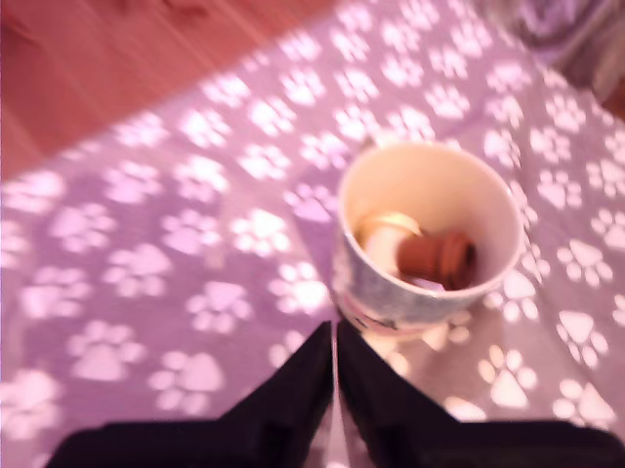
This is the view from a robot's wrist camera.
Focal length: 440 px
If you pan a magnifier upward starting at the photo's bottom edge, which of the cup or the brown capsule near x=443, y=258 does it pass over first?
The brown capsule.
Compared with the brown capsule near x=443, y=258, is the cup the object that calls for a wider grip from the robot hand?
Yes.
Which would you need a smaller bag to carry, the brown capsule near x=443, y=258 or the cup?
The brown capsule.
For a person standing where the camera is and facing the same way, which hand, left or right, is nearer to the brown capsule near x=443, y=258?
Right.
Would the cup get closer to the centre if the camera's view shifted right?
Yes.
